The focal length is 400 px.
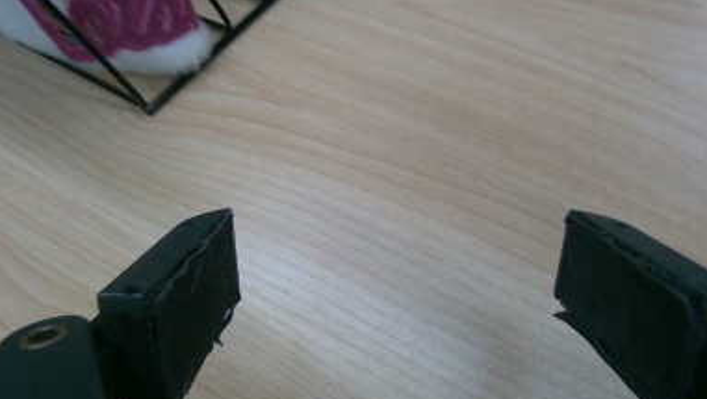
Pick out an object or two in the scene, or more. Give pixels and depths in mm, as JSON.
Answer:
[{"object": "pink-marked hat", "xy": [127, 17], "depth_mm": 180}]

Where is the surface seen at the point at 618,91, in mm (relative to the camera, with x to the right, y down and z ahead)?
(119, -48, 178)

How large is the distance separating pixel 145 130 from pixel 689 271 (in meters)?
0.205

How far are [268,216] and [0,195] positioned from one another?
0.407 ft

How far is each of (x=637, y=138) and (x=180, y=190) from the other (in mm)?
194

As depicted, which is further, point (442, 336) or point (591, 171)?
point (591, 171)

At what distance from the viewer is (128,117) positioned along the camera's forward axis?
19.9 cm

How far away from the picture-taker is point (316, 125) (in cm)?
18.5

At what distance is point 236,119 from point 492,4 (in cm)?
14.9

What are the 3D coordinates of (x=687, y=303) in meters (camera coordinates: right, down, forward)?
(0.052, 0.016, 0.061)

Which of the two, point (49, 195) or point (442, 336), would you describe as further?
point (49, 195)

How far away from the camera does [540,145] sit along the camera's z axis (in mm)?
169

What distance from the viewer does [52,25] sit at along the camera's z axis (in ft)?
0.626

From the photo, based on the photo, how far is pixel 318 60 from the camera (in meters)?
0.207

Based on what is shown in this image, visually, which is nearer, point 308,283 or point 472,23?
point 308,283

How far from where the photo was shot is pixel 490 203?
158mm

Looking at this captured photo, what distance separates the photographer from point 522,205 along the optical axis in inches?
6.15

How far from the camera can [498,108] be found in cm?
18.0
